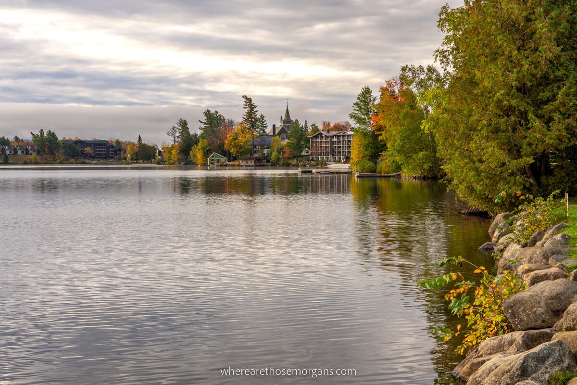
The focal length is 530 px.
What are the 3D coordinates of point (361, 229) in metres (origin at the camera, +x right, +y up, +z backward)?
(4.05, -2.07, -29.33)

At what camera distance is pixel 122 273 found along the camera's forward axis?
18438 mm

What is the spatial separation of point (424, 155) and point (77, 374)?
6835 centimetres

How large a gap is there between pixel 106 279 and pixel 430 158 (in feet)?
209

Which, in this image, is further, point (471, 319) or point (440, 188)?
point (440, 188)

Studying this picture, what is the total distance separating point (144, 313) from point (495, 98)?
20.4m

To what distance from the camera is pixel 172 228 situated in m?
30.2

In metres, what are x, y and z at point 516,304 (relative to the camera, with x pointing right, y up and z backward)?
(4.40, -2.16, -10.20)

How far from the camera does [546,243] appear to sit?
15.8 metres

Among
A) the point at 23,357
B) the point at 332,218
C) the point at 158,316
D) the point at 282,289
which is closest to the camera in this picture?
the point at 23,357

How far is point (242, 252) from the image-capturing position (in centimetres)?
2252

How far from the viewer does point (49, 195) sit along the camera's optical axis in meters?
54.7

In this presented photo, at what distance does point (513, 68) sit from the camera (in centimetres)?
2645

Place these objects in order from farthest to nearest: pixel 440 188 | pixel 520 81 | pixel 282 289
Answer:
pixel 440 188 > pixel 520 81 > pixel 282 289

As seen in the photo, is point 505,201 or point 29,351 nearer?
point 29,351

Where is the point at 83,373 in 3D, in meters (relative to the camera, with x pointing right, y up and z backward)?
(-3.95, -3.50, -10.19)

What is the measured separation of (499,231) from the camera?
833 inches

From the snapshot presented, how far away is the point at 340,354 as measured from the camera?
11023 millimetres

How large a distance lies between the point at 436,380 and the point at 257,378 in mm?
3343

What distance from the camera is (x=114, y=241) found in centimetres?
2539

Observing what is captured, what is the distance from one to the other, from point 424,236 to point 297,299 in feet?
44.0

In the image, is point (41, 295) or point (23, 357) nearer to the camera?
point (23, 357)

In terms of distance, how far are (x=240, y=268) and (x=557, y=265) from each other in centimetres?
1065
